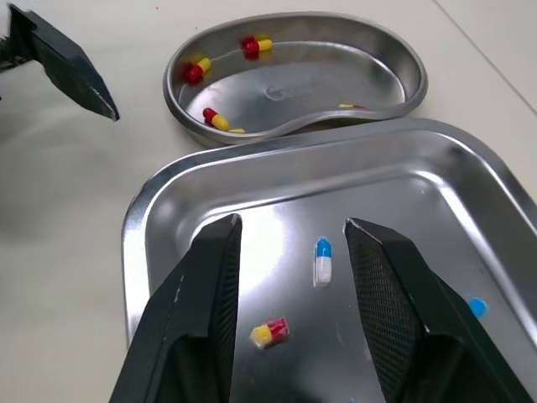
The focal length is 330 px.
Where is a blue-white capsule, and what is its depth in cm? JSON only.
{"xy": [323, 249], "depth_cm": 17.0}
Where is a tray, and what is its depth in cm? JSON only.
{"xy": [329, 60], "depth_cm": 25.6}
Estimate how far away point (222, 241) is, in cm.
7.9
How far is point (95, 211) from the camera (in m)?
0.179
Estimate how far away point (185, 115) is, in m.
0.188
